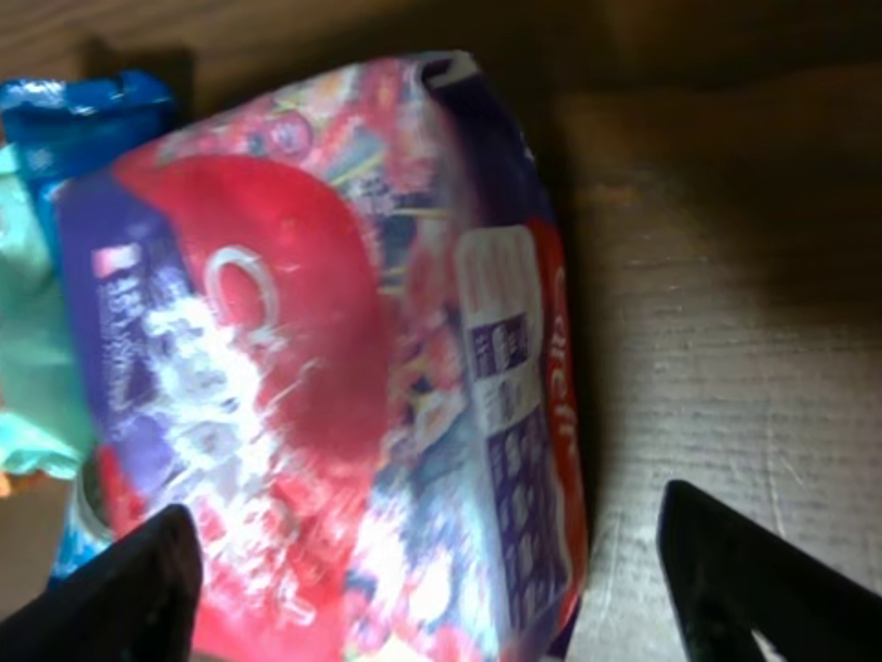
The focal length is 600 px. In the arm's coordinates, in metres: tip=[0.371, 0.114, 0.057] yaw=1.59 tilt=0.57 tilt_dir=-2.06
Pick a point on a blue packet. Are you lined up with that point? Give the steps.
Blue packet: pixel (76, 122)
Spot straight below the gripper: (435, 524)
Offset right in the picture ≈ -0.138 m
Offset up in the picture ≈ 0.083 m
Picture right, in the arm's axes = (cos(yaw), sin(yaw)) = (cos(1.59), sin(1.59)) = (-0.019, 1.000)
Picture up, in the arm's axes = (-sin(yaw), cos(yaw)) = (-1.000, -0.019)
Move = offset right × picture right + offset up × picture up = -0.138 × (-0.019, 1.000) + 0.083 × (-1.000, -0.019) = (-0.080, -0.140) m
Goal = tip + move = (0.371, 0.114) + (-0.080, -0.140) = (0.291, -0.026) m
Distance to move = √((-0.080)² + (-0.140)²) = 0.161 m
Lined up (within 0.02 m)? 0.161 ≥ 0.02, so no
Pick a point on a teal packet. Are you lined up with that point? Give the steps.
Teal packet: pixel (15, 388)
Spot straight below the gripper: (435, 524)
Offset right in the picture ≈ -0.167 m
Offset up in the picture ≈ -0.003 m
Picture right, in the arm's axes = (cos(yaw), sin(yaw)) = (cos(1.59), sin(1.59)) = (-0.019, 1.000)
Picture up, in the arm's axes = (-sin(yaw), cos(yaw)) = (-1.000, -0.019)
Move = offset right × picture right + offset up × picture up = -0.167 × (-0.019, 1.000) + (-0.003) × (-1.000, -0.019) = (0.006, -0.167) m
Goal = tip + move = (0.371, 0.114) + (0.006, -0.167) = (0.377, -0.053) m
Distance to move = √(0.006² + (-0.167)²) = 0.167 m
Lined up (within 0.02 m)? 0.167 ≥ 0.02, so no
